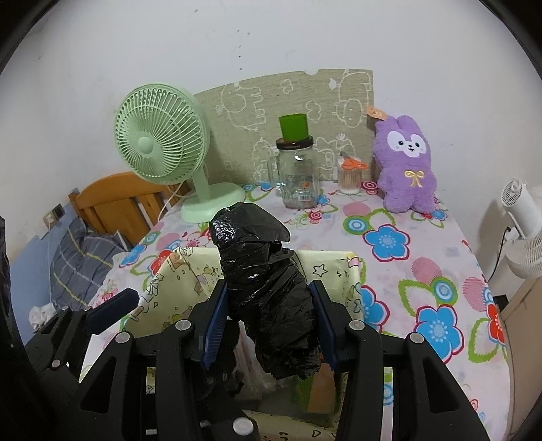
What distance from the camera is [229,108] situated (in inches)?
17.88

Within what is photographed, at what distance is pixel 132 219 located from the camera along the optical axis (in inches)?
30.28

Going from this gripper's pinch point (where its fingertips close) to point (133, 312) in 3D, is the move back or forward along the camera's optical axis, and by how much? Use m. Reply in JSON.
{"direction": "forward", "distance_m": 0.026}

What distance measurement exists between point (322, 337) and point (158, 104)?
14.81 inches

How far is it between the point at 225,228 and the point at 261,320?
0.051m

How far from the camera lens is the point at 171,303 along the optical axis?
0.202m

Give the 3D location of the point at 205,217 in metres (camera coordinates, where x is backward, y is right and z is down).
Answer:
(-0.454, -0.143, -0.032)

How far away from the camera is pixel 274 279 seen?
0.352 ft

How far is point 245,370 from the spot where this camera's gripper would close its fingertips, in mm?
86

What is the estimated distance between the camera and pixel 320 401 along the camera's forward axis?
0.321 feet

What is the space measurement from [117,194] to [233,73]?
662mm

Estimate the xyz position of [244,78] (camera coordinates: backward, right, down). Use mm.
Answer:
(-398, -60, -366)

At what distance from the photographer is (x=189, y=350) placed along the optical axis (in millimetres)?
66

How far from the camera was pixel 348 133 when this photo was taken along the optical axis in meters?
0.429

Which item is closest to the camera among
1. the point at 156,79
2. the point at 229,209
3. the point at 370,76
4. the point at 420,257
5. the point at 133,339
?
the point at 133,339

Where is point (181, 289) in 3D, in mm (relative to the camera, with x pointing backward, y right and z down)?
(-220, -102, 66)

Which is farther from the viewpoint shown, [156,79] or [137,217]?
[137,217]

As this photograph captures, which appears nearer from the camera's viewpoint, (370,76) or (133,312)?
(133,312)

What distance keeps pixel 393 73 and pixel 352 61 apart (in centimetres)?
9.7

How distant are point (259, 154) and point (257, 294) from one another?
0.477m

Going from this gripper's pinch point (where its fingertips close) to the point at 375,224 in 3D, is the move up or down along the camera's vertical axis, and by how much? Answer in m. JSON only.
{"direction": "up", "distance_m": 0.050}

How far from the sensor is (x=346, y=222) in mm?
364

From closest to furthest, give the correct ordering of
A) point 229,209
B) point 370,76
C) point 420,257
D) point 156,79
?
1. point 229,209
2. point 420,257
3. point 370,76
4. point 156,79

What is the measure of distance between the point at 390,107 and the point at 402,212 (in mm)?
249

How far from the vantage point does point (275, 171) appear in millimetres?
542

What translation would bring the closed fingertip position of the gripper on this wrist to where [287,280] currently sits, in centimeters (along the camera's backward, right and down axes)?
(2.0, 0.9, -1.1)
